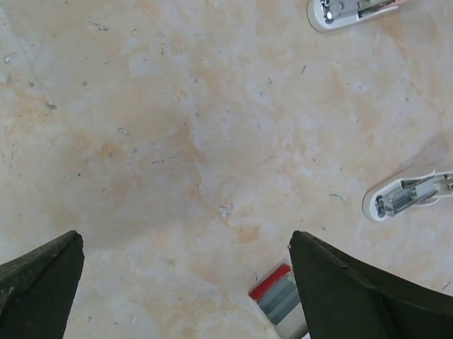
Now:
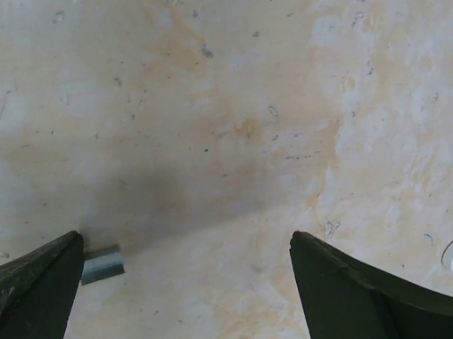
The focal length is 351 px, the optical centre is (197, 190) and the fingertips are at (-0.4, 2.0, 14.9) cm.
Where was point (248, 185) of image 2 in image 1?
[128, 192]
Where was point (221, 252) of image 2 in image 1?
[129, 253]
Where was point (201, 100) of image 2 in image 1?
[60, 140]
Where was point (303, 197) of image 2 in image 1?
[184, 190]
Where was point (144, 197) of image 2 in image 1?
[41, 222]
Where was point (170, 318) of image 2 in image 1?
[105, 322]
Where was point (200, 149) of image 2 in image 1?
[73, 174]
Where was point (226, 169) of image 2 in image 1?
[103, 184]
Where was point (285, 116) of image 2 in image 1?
[136, 132]
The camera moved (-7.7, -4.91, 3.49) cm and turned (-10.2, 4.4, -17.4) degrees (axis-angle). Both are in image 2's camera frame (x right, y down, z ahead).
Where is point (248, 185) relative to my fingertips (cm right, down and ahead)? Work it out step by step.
Match in image 1: (128, 192)
Lens distortion: small
With the camera's turn undone = (128, 192) rotated by (10.2, -4.4, 17.4) degrees = (110, 103)
Shift in x = 110 − 248 = -138 px
Pixels from centre = 110 − 197 = -87 px
Depth = (focal length × move right − pixels from centre × move ahead) ÷ shift = (351 × (-7.7) − (-87) × 3.49) ÷ (-138) = (-2702.7 − (-303.63)) ÷ (-138) = -2399.07 ÷ (-138) = 17.4 cm
Right of the camera = (x − centre x) × depth ÷ focal length = (248 − 197) × 17.4 ÷ 351 = 2.5 cm
Down from the camera = (y − centre y) × depth ÷ focal length = (185 − 190) × 17.4 ÷ 351 = -0.2 cm
From the fingertips = (right, down, depth) − fingertips = (2.5, -0.2, 17.4) − (-0.4, 2.0, 14.9) = (2.9, -2.2, 2.5) cm
Would the fingertips close on that exact spot? no
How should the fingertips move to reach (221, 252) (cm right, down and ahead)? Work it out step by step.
Match in image 1: (129, 253)
Lens distortion: small
With the camera's turn undone = (129, 253) rotated by (10.2, -4.4, 17.4) degrees = (95, 164)
Shift in x = 95 − 221 = -126 px
Pixels from centre = 95 − 197 = -102 px
Depth = (focal length × move right − pixels from centre × move ahead) ÷ shift = (351 × (-7.7) − (-102) × 3.49) ÷ (-126) = (-2702.7 − (-355.98)) ÷ (-126) = -2346.72 ÷ (-126) = 18.6 cm
Right of the camera = (x − centre x) × depth ÷ focal length = (221 − 197) × 18.6 ÷ 351 = 1.3 cm
Down from the camera = (y − centre y) × depth ÷ focal length = (252 − 190) × 18.6 ÷ 351 = 3.3 cm
From the fingertips = (right, down, depth) − fingertips = (1.3, 3.3, 18.6) − (-0.4, 2.0, 14.9) = (1.7, 1.3, 3.7) cm
Would the fingertips close on that exact spot? no
